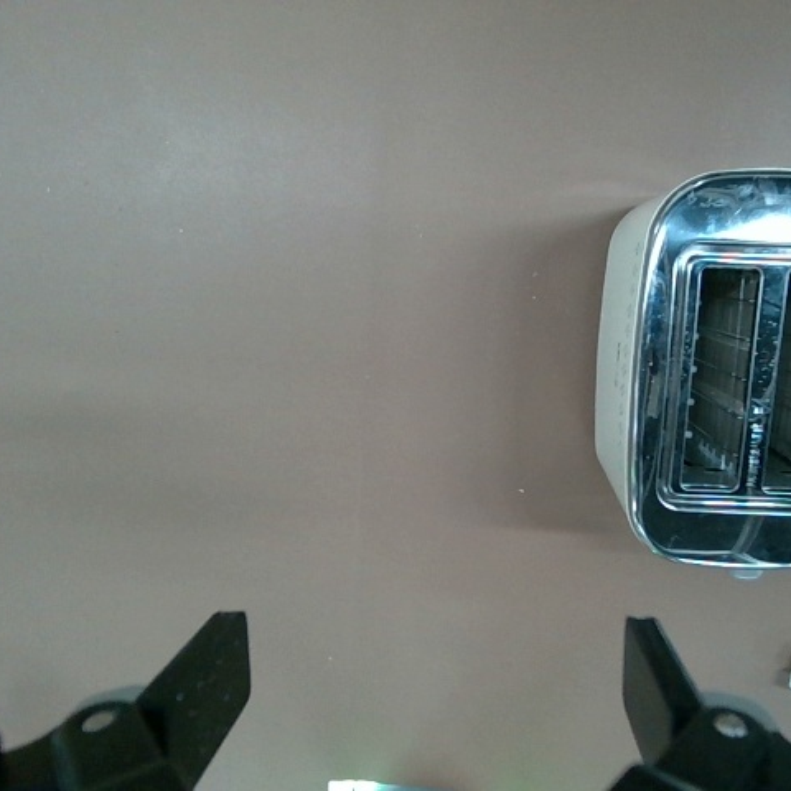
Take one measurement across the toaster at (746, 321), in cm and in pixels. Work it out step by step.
Real size ≈ 24.4 cm
Endpoints: (722, 566), (761, 170)
Size in pixels = √((761 - 722)² + (566 - 170)²) = 398 px
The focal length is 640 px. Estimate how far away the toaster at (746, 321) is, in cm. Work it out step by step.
Depth = focal length × real size / size in pixels = 640 × 24.4 / 398 = 39.2 cm
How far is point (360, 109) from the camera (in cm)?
53.5
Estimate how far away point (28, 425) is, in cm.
59.4
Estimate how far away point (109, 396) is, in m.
0.59
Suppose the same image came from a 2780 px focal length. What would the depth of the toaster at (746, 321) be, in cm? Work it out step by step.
Depth = focal length × real size / size in pixels = 2780 × 24.4 / 398 = 170.4 cm
